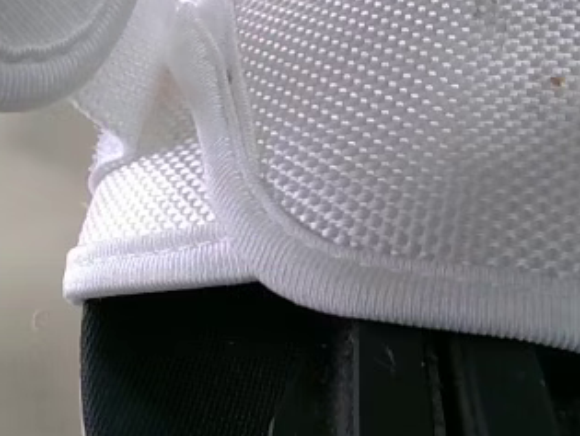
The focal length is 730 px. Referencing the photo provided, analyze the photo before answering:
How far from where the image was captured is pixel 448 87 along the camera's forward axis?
0.079 metres

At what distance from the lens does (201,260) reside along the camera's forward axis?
0.085m

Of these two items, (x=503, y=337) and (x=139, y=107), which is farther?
(x=139, y=107)

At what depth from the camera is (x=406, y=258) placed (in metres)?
0.072

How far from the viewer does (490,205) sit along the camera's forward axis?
0.072 m

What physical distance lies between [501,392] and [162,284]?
0.143 feet

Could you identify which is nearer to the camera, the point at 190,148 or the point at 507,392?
the point at 507,392

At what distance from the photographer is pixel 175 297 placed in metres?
0.094

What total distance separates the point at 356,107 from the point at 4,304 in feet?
0.263

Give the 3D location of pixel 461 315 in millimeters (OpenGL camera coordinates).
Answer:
(16, -9, -67)

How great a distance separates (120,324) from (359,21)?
0.050 m

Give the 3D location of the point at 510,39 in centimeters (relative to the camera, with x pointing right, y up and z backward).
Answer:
(2.5, 2.0, -8.0)

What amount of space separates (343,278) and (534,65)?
32mm

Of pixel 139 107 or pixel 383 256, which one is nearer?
pixel 383 256

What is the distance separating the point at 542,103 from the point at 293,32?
31 millimetres

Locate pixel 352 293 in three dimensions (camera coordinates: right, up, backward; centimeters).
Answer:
(0.6, -0.7, -7.2)

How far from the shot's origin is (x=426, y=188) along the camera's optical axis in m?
0.074

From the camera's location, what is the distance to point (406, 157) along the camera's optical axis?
0.250 ft

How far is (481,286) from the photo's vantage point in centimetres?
6.8

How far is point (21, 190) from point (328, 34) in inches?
3.20

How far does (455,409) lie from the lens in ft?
0.205
